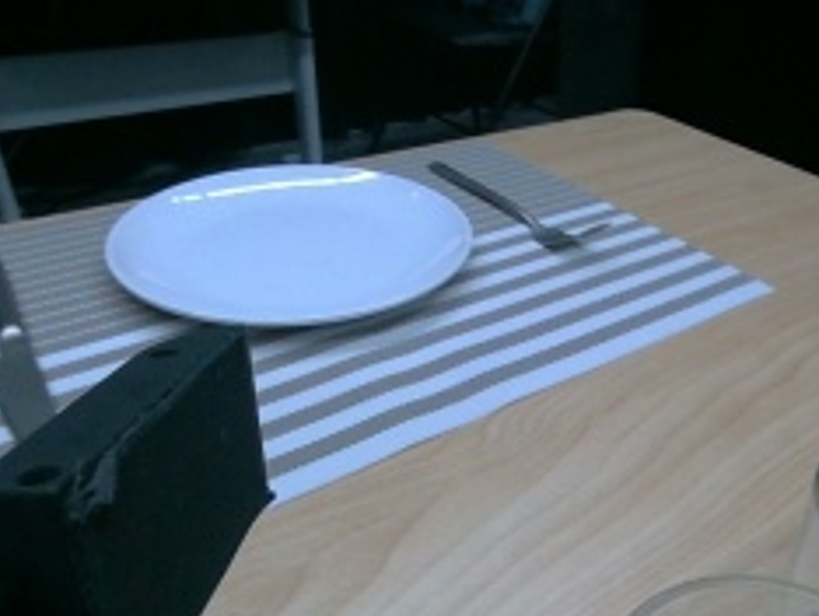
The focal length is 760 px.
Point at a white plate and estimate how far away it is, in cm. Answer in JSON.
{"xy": [288, 243], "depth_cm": 44.9}
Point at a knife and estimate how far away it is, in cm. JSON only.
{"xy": [15, 379], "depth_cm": 33.4}
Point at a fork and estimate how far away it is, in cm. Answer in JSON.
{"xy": [558, 239], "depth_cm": 49.2}
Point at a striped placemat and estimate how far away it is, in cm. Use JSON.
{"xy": [376, 383], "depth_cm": 35.6}
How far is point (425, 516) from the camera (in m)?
0.293
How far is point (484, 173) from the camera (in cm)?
58.0
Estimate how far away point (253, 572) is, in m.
0.264
